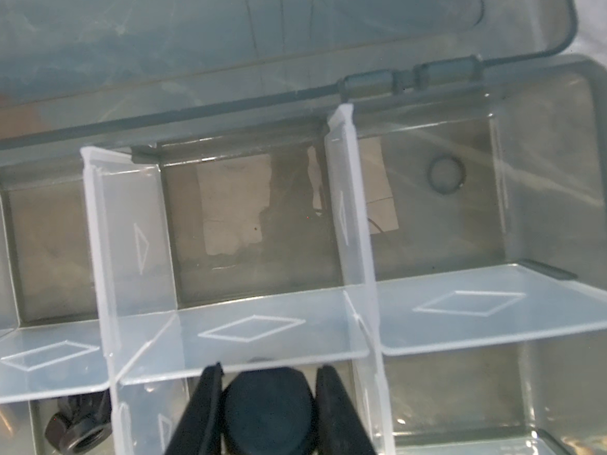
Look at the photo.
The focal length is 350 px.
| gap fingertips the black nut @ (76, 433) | 9.6 cm |
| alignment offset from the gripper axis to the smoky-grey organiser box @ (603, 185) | right by 9.6 cm, up by 4.3 cm |
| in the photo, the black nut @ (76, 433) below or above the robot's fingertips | below |
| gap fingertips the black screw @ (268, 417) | 2.3 cm |
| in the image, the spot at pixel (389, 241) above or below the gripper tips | above |
